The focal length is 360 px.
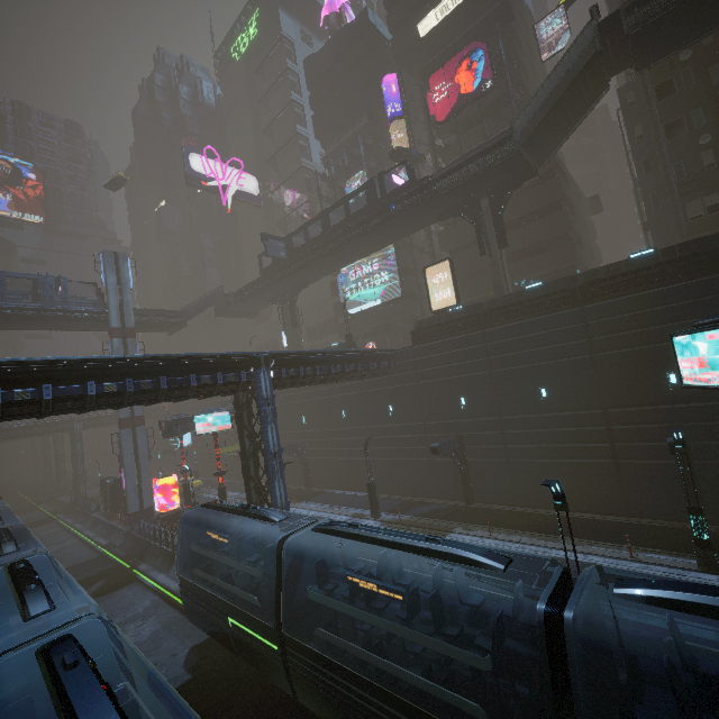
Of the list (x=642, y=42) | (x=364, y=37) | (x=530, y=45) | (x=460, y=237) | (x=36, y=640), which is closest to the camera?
(x=36, y=640)

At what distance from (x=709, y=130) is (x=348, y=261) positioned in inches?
1145

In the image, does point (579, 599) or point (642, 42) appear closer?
point (579, 599)

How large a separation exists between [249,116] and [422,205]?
58.7 metres

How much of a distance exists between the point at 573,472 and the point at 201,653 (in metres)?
21.4

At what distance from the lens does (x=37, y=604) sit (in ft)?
29.5

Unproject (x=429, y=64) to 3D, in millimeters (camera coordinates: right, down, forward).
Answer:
(7416, -31146, 37969)

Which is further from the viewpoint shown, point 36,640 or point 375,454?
point 375,454

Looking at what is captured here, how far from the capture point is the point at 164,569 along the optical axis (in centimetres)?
2473

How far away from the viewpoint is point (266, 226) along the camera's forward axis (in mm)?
66812

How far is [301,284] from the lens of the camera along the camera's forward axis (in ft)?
141

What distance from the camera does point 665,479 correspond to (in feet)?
61.6

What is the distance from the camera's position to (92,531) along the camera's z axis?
3534 cm

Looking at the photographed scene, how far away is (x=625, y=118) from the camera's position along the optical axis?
100 feet

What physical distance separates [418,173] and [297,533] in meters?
39.8

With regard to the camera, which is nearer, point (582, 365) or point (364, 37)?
point (582, 365)

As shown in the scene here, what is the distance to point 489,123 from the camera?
3522 cm

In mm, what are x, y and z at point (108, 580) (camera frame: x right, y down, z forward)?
(-17526, 15409, 25094)

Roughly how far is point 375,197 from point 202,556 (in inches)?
1135

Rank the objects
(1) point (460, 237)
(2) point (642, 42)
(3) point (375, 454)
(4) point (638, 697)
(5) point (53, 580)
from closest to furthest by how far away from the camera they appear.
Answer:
(4) point (638, 697), (5) point (53, 580), (2) point (642, 42), (3) point (375, 454), (1) point (460, 237)

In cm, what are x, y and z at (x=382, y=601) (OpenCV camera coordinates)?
(61, 642, 954)

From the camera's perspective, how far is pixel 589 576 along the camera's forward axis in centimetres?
741

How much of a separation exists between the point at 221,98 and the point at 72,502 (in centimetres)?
7986
